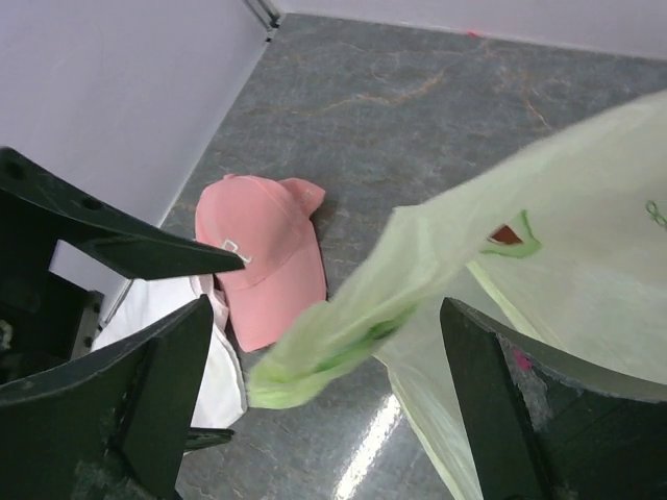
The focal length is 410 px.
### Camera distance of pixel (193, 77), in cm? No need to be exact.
71 centimeters

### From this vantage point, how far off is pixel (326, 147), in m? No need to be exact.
0.58 meters

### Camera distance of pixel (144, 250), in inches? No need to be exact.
8 inches

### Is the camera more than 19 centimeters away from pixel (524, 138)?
yes

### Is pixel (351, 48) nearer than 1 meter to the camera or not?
yes

